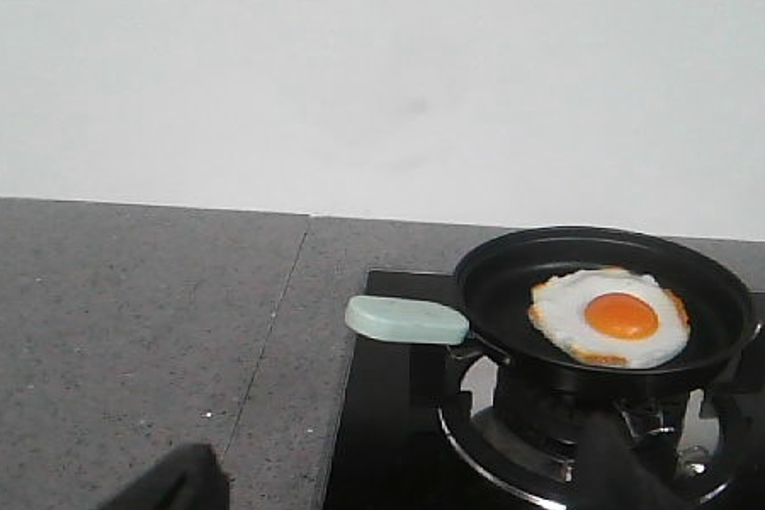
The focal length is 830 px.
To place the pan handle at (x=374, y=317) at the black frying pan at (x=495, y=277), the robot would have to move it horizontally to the right in the image.
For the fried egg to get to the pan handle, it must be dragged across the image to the left.
